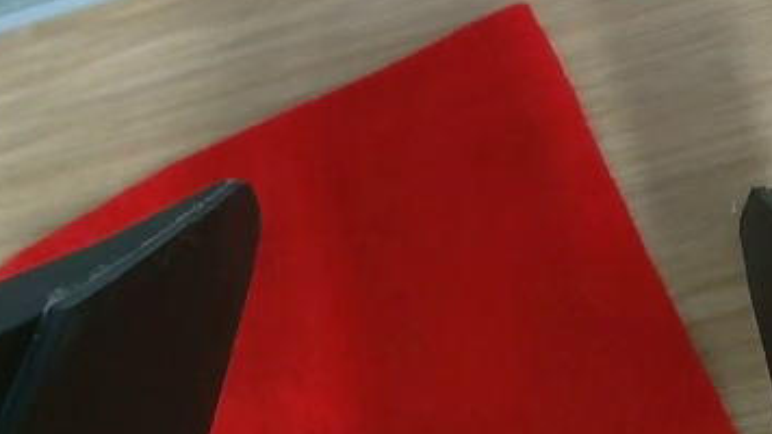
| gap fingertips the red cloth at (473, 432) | 4 cm |
